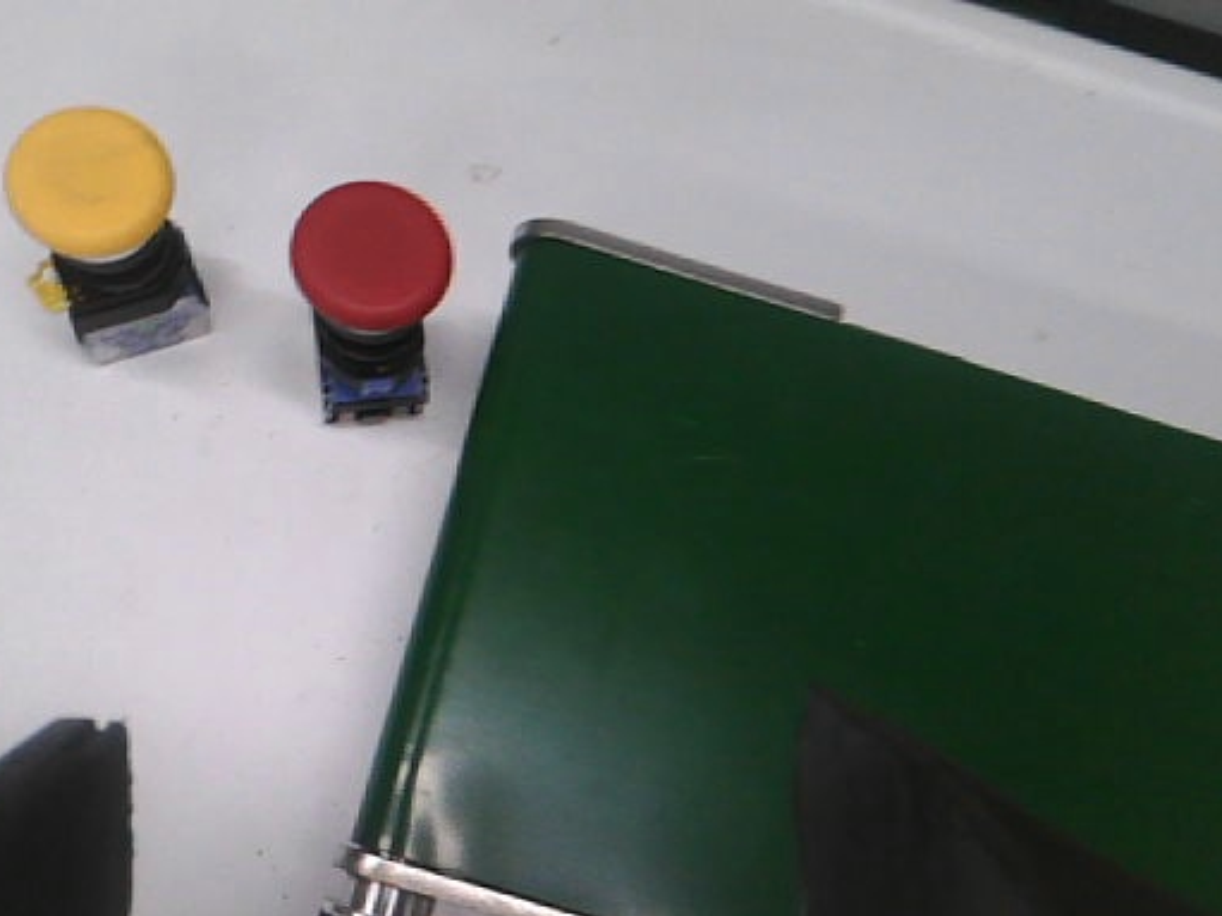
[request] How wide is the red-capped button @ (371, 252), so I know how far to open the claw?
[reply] 3.7 cm
